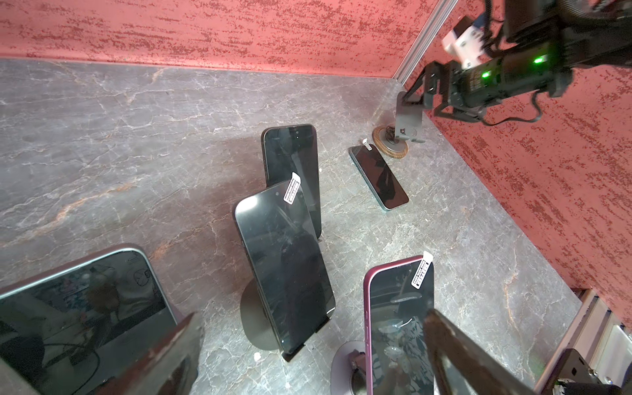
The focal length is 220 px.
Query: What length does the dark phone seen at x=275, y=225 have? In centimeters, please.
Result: Roughly 14.4 centimeters
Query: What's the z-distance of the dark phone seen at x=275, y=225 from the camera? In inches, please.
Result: Roughly 8.0 inches
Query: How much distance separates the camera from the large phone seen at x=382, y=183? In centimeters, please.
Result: Roughly 44.8 centimeters
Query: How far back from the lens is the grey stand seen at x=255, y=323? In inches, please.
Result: Roughly 10.3 inches
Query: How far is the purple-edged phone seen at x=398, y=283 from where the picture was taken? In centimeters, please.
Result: Roughly 18.4 centimeters
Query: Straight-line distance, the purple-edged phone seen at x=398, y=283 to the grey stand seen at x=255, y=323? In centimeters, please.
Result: Roughly 17.4 centimeters
